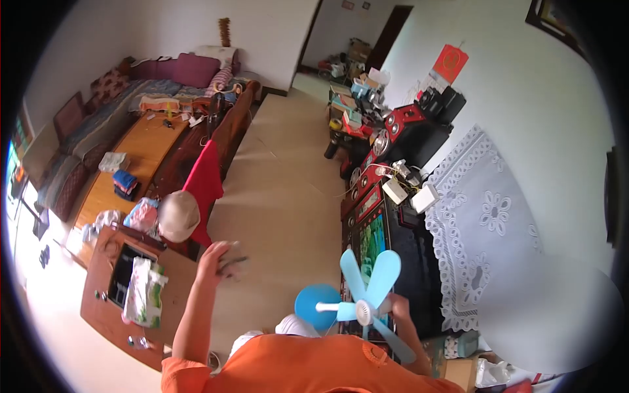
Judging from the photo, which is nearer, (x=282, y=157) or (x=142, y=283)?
(x=142, y=283)

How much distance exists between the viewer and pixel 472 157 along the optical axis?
812 millimetres

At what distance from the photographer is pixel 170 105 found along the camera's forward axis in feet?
5.136

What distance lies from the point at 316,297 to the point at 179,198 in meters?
0.850

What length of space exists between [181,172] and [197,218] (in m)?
0.907

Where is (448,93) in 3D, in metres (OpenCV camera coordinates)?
(0.892, -0.685, 0.973)

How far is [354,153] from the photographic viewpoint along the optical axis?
1811 millimetres

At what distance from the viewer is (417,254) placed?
3.427 ft

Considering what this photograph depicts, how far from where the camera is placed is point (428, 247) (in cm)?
99.7

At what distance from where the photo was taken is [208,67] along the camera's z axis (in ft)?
5.397

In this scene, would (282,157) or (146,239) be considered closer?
(146,239)

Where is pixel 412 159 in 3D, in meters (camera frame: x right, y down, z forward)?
(0.752, -0.289, 1.382)

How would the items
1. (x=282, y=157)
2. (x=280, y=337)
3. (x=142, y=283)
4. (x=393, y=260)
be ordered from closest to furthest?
(x=280, y=337) < (x=393, y=260) < (x=142, y=283) < (x=282, y=157)

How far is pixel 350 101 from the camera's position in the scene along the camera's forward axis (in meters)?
2.001

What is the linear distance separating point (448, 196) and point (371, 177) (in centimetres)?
55.8

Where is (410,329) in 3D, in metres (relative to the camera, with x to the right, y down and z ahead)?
(0.260, 0.356, 0.409)

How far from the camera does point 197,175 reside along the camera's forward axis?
872 mm

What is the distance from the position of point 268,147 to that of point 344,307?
1.611 meters

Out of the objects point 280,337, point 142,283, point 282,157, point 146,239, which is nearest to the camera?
point 280,337

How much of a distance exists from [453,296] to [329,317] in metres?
0.702

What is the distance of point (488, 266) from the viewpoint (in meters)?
0.607

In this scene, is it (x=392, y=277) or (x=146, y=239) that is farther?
(x=146, y=239)

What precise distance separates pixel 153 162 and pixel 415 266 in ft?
6.835
